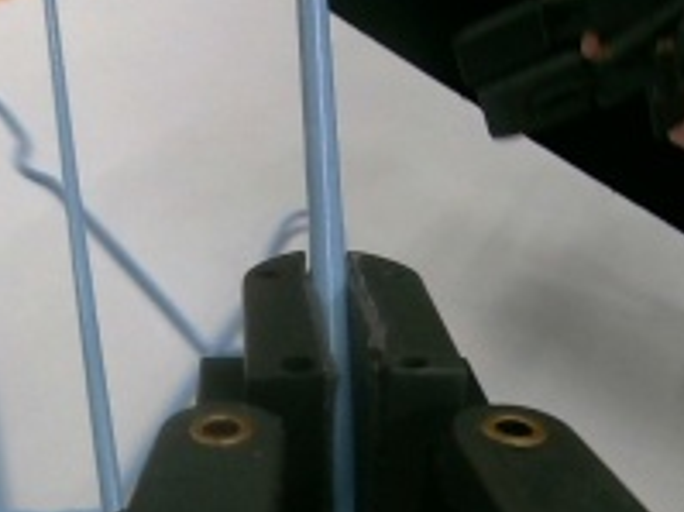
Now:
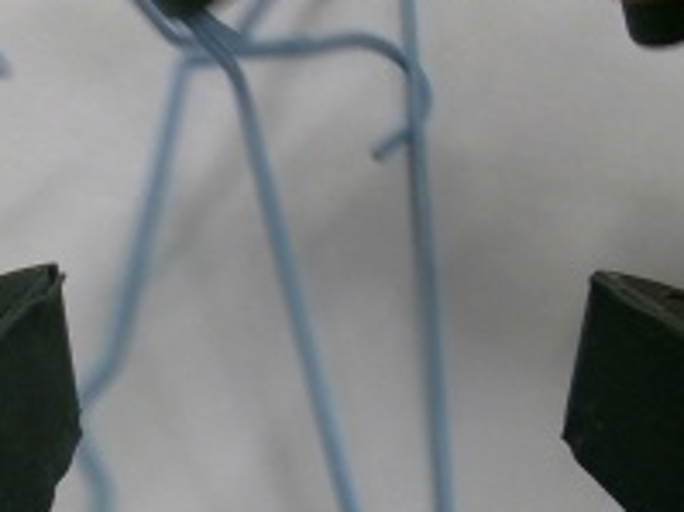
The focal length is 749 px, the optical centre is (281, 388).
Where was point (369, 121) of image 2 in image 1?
hidden
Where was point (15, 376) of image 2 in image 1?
on the gripper
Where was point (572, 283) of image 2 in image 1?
out of view
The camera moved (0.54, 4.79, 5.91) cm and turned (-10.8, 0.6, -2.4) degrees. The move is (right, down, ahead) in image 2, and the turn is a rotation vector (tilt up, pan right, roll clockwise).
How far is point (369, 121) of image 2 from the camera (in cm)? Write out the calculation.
In image 1: hidden, so can't triangulate
Estimated depth ≈ 28.9 cm
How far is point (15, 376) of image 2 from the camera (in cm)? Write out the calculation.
In image 1: it moves with the camera, so can't triangulate
Estimated depth ≈ 9.1 cm
